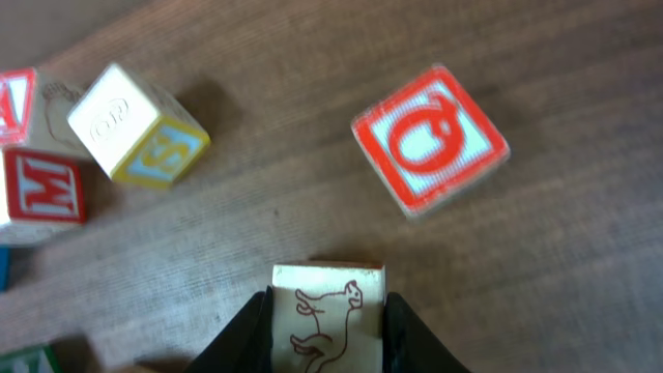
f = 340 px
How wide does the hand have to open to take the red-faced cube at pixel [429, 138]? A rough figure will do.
about 3 cm

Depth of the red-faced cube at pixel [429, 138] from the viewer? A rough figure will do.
about 9 cm

